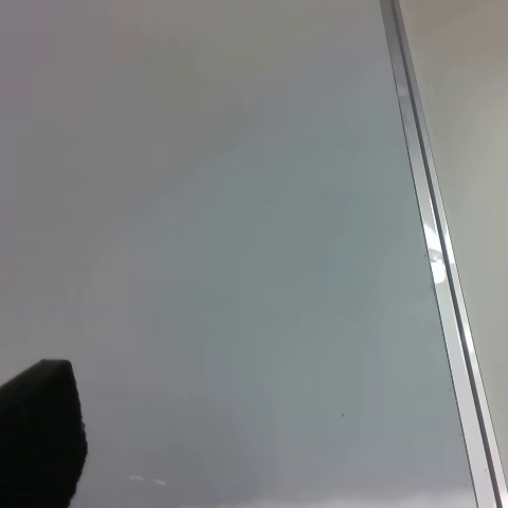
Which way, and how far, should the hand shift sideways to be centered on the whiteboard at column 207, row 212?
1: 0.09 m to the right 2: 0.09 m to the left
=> 2
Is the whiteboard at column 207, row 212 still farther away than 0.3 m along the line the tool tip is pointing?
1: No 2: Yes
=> 2
